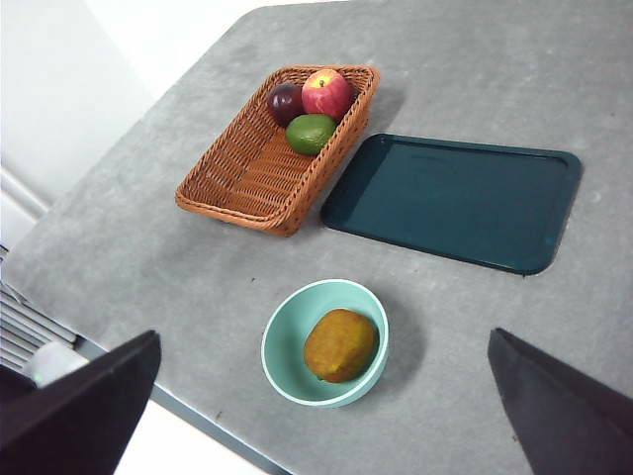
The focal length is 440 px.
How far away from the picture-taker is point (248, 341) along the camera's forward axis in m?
0.490

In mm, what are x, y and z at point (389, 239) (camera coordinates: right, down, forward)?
(73, 4, 503)

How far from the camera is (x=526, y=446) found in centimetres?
10.4

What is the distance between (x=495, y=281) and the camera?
0.435 m

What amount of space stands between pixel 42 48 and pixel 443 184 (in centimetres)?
134.3

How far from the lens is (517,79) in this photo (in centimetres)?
59.6

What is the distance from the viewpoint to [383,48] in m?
0.749

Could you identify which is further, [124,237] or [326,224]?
[124,237]

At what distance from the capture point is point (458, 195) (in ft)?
1.669

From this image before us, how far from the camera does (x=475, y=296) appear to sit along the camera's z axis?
43.4cm

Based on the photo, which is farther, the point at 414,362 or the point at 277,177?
the point at 277,177

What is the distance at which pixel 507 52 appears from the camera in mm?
636

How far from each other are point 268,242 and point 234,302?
88 mm

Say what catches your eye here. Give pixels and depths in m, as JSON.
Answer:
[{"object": "bowl", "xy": [288, 371], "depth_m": 0.416}]

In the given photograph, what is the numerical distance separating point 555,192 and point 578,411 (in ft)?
1.428

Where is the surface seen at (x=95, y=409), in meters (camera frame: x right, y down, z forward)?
(-0.048, 0.036, 0.094)

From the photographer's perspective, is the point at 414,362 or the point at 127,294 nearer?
the point at 414,362

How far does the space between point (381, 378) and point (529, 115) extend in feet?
1.211
